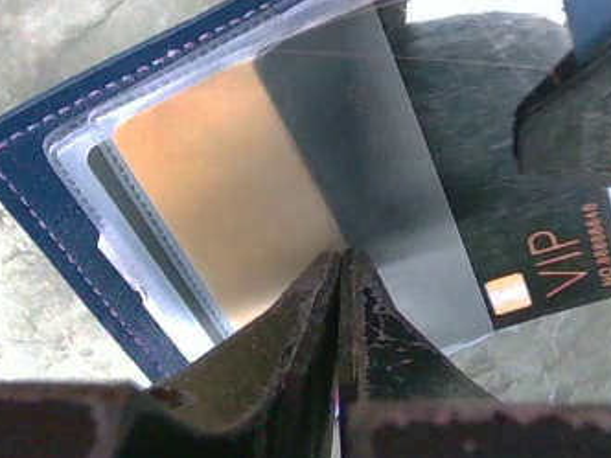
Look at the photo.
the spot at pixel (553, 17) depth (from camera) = 12.9 centimetres
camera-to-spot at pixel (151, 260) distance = 14.2 centimetres
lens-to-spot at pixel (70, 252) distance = 13.8 centimetres
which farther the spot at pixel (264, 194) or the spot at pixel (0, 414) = The spot at pixel (264, 194)
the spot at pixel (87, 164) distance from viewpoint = 12.8 centimetres
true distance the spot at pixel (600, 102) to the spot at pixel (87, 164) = 9.0 centimetres
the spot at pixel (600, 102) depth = 12.0 centimetres
